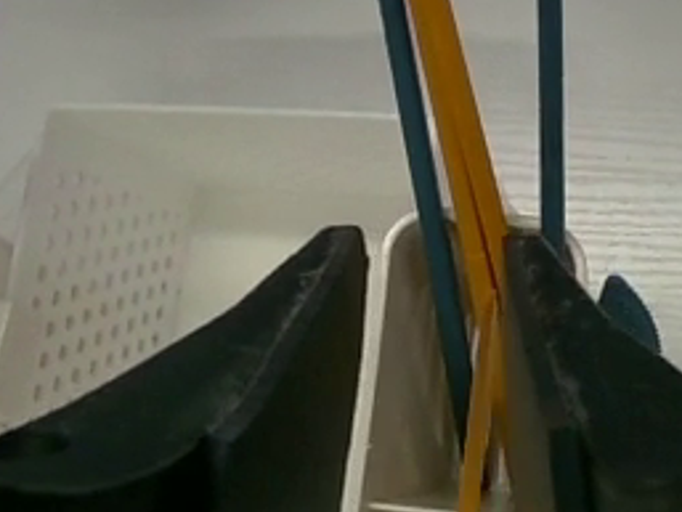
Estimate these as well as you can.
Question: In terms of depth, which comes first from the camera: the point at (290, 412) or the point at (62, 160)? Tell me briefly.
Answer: The point at (290, 412), I think.

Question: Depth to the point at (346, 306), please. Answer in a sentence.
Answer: It's about 13.5 cm away.

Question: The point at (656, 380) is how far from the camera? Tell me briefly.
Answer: Close to 9.0 cm.

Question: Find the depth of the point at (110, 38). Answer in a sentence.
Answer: The depth is 43.1 cm.

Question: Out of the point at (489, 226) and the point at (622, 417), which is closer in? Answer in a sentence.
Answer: The point at (622, 417) is closer to the camera.

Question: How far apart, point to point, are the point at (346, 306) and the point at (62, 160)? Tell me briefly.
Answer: Best guess: 20.3 cm.

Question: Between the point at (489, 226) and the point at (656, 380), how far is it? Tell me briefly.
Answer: ~12.9 cm

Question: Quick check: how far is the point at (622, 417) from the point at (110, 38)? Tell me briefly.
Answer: Somewhere around 38.2 cm.

